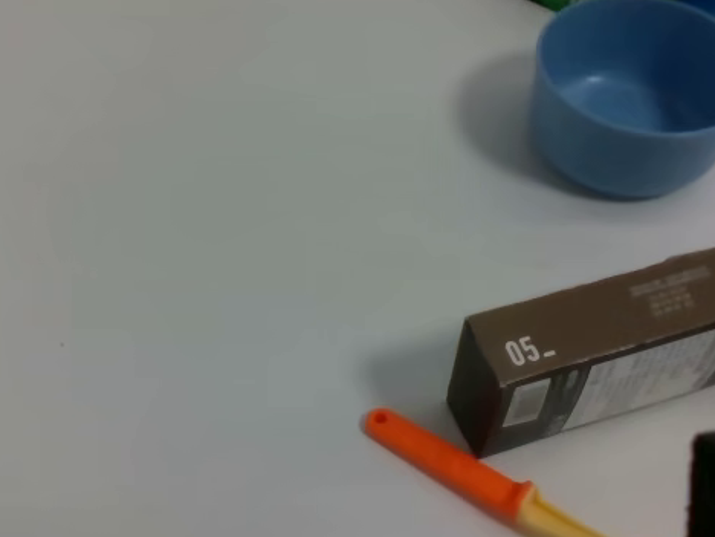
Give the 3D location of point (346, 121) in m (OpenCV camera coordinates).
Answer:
(-0.007, -0.087, 0.550)

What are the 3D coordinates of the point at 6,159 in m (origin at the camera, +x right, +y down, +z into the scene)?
(-0.196, -0.061, 0.512)

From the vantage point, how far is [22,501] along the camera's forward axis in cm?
38.5

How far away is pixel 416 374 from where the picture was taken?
0.440 metres

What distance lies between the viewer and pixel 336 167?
52.5cm

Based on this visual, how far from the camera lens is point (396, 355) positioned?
44.6 cm

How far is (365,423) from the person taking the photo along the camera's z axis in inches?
16.55

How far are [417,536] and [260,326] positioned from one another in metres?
0.125

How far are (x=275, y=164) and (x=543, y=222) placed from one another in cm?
15.1

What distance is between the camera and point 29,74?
0.560 meters

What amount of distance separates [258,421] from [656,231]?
241 mm

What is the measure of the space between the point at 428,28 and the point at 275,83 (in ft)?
0.377

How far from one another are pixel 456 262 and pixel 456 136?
96 millimetres

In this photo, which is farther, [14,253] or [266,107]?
[266,107]

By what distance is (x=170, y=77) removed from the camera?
1.855ft

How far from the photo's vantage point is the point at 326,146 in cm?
53.5

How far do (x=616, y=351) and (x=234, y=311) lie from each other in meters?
0.181

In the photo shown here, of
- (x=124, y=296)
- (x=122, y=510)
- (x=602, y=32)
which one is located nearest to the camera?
(x=122, y=510)

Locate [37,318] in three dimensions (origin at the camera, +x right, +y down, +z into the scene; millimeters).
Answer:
(-154, 24, 444)

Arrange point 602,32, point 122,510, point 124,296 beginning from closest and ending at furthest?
point 122,510
point 124,296
point 602,32

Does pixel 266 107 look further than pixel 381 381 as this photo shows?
Yes

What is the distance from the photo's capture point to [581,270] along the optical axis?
489 mm
